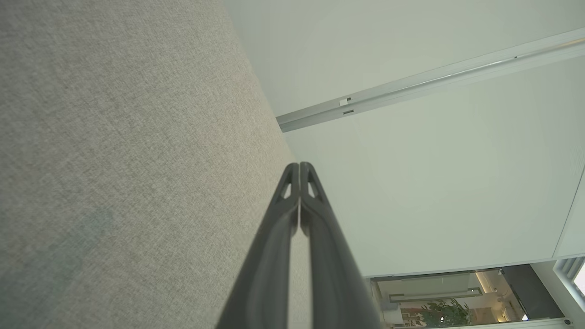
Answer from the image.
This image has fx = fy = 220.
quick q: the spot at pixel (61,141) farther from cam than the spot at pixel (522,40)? No.
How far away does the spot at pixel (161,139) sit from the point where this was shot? 167 millimetres.
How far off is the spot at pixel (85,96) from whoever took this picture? 125 millimetres.
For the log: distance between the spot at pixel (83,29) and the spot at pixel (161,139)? 81 millimetres.
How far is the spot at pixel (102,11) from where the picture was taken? 144 millimetres.
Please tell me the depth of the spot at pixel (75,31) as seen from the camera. 125 millimetres.
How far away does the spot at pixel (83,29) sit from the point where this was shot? 130 millimetres.
